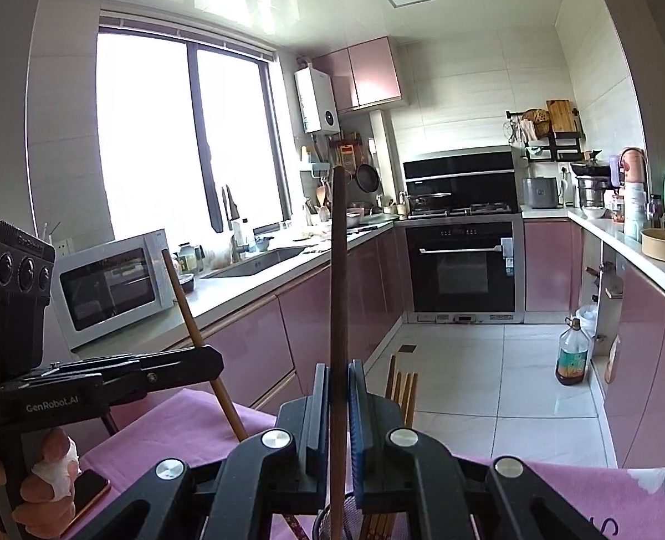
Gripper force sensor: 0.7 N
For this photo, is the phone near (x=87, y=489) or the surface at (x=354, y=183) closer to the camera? The phone near (x=87, y=489)
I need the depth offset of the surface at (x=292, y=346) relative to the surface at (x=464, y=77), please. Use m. -1.04 meters
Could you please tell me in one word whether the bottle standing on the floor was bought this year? Unknown
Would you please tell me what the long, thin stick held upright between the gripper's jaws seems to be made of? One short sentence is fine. It seems to be made of wood.
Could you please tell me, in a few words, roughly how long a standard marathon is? About 42.2 kilometres
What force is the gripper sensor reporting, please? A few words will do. 0.7 N
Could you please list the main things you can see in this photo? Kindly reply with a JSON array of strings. ["microwave", "window", "sink", "faucet", "oven", "cabinets", "countertop", "water heater", "frying pan", "cutting board", "bottle", "chopsticks", "cloth", "gripper", "hand"]
